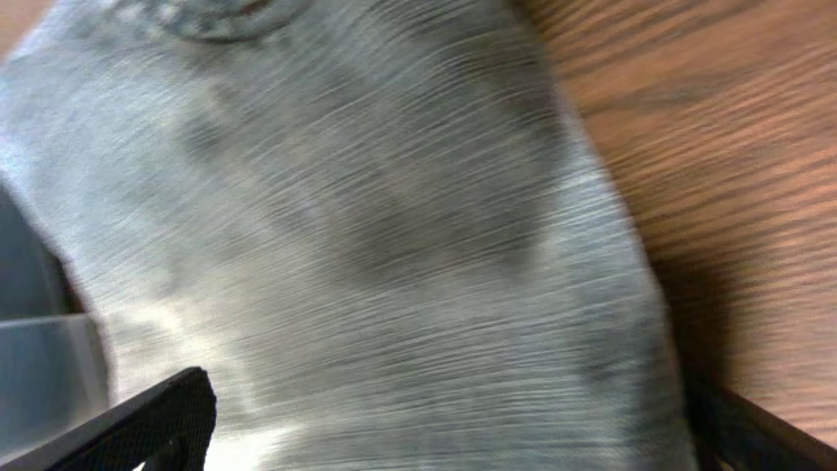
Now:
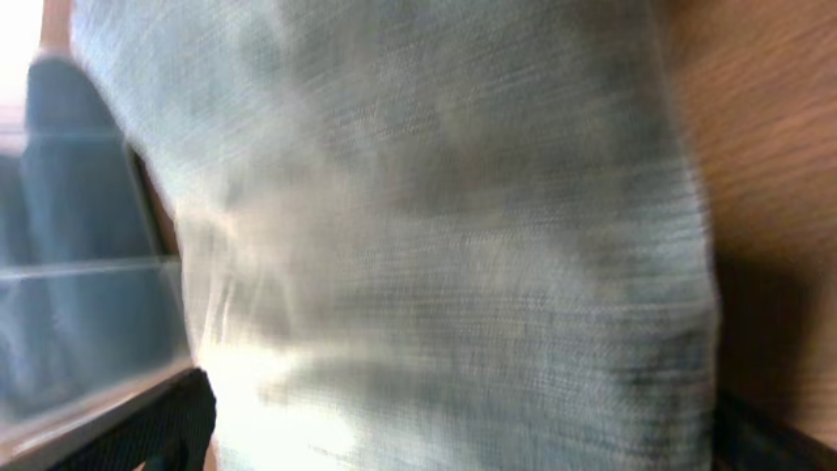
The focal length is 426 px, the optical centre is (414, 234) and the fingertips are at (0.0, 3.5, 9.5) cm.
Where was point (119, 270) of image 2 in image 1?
[12, 327]
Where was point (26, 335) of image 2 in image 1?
out of view
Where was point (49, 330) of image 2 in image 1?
out of view
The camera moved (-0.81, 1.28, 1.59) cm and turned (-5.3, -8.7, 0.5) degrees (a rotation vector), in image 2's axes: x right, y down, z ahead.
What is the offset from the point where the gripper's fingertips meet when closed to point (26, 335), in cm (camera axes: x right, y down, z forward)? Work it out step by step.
In image 1: out of view, so can't triangulate
Depth: about 24.1 cm
Right of the camera: about -22.2 cm
Down from the camera: about 5.8 cm
From the fingertips = (right, down, depth) - fingertips = (-22.2, 5.8, 24.1) - (0.0, 3.5, 9.5) = (-22.2, 2.3, 14.6) cm
Would closing now pinch that exact spot? no
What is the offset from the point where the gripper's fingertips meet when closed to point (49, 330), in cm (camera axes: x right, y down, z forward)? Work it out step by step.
In image 1: out of view, so can't triangulate
Depth: about 24.6 cm
Right of the camera: about -21.4 cm
Down from the camera: about 5.6 cm
From the fingertips = (right, down, depth) - fingertips = (-21.4, 5.6, 24.6) - (0.0, 3.5, 9.5) = (-21.4, 2.1, 15.1) cm
Would closing now pinch that exact spot? no
